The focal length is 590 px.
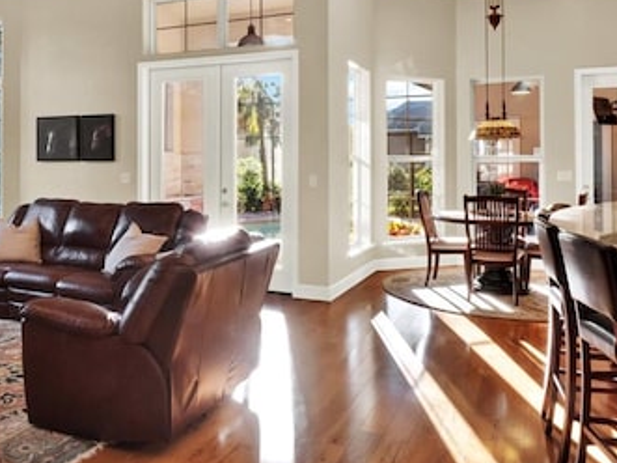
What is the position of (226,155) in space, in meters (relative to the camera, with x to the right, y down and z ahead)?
(-0.84, -0.77, 5.84)

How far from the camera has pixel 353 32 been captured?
19.8ft

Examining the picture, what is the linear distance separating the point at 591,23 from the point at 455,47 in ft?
5.00

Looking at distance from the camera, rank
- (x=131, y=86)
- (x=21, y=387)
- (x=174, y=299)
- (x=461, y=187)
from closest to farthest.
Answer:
(x=174, y=299) < (x=21, y=387) < (x=131, y=86) < (x=461, y=187)

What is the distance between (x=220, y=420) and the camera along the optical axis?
3040mm

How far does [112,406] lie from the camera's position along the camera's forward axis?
2.68 meters

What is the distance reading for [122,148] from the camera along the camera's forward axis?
20.5 ft

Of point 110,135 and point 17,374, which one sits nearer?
point 17,374

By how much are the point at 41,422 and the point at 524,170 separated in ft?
20.6

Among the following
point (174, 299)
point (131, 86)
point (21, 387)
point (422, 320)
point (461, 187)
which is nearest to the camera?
point (174, 299)

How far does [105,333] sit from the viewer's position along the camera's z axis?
8.57 feet

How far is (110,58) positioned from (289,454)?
492cm

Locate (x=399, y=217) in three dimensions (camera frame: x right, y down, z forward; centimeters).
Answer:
(109, -20, 730)

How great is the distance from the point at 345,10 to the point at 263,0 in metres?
0.84

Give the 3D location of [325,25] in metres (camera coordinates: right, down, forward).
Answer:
(0.15, -1.90, 5.25)

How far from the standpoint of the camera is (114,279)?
4105 mm

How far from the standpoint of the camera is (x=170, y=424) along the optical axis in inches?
106

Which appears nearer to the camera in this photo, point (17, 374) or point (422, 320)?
point (17, 374)

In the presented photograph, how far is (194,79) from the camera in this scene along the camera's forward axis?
5875 millimetres

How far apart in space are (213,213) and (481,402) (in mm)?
3377

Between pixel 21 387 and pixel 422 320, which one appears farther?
pixel 422 320

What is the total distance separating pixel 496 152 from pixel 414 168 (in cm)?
105

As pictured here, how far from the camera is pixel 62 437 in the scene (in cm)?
278
